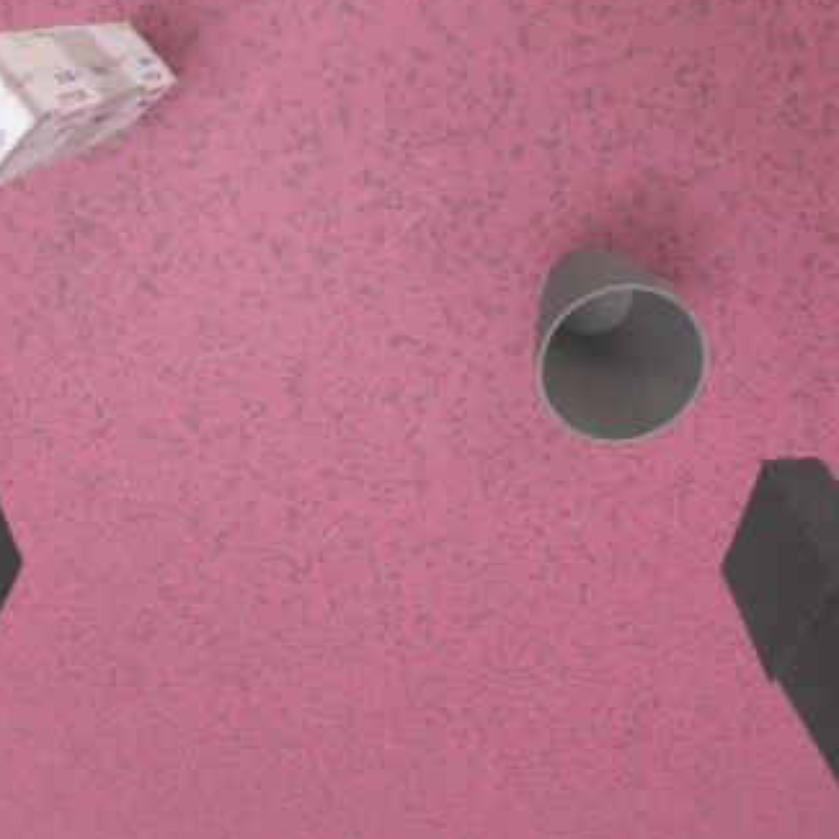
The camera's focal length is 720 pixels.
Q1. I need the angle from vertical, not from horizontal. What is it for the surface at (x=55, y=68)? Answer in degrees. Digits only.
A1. 0

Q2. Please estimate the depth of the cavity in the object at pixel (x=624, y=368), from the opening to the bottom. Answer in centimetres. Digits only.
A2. 5.3

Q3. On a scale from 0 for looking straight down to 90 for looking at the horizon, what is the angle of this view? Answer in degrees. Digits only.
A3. 31

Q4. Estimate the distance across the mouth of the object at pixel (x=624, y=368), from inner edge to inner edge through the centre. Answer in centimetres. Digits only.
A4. 4.4

